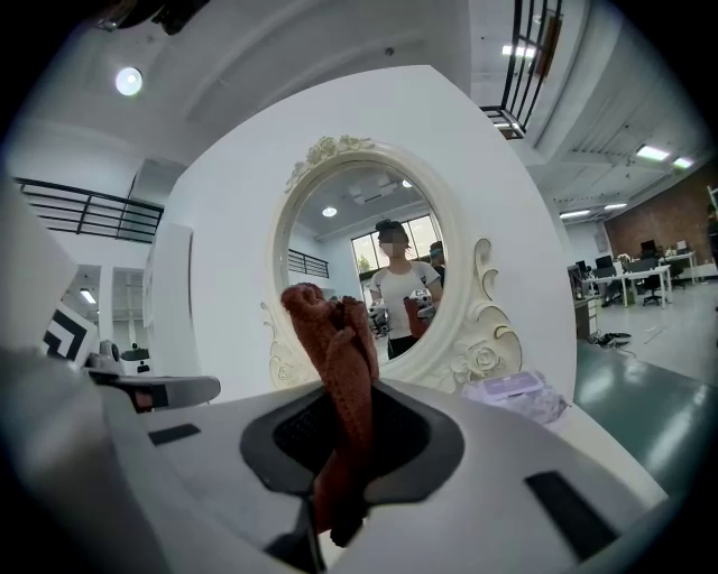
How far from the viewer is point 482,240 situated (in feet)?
0.928

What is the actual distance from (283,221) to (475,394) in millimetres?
636

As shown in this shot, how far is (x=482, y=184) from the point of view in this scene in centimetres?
29.7

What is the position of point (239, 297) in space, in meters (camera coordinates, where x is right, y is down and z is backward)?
(-0.434, 0.028, -0.541)

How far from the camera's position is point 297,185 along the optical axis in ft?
1.493

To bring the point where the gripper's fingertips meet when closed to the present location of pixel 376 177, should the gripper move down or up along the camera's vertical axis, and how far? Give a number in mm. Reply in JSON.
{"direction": "up", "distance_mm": 357}

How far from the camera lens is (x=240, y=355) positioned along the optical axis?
0.538 meters

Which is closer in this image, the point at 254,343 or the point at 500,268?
the point at 500,268

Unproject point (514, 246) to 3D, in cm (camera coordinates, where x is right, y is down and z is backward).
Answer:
(31.7, -9.0, -27.1)

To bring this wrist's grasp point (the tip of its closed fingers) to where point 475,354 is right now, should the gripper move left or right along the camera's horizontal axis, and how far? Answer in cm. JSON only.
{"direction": "right", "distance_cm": 22.8}

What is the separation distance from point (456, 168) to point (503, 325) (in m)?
0.359

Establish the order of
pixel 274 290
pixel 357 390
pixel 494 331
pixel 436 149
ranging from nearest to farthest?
1. pixel 357 390
2. pixel 494 331
3. pixel 436 149
4. pixel 274 290

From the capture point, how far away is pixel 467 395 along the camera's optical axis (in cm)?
23.9

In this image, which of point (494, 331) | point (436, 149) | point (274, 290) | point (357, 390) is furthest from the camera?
point (274, 290)

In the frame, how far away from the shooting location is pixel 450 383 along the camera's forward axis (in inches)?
11.52

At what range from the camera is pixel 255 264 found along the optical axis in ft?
1.668

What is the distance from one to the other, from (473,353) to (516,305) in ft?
0.416

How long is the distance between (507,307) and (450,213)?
21.5 centimetres

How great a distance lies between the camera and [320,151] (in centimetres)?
40.5

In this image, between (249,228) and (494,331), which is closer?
(494,331)

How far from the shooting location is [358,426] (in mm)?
80

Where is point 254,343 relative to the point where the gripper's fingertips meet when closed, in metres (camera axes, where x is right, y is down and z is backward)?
(-0.345, 0.127, -0.396)

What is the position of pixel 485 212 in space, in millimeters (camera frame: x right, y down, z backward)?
(266, -164, -293)

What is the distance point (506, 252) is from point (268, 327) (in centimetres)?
63.2

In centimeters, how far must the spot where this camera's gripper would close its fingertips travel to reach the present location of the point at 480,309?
29.2

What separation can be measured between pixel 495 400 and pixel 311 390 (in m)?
0.274

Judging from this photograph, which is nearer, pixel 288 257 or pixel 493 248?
pixel 493 248
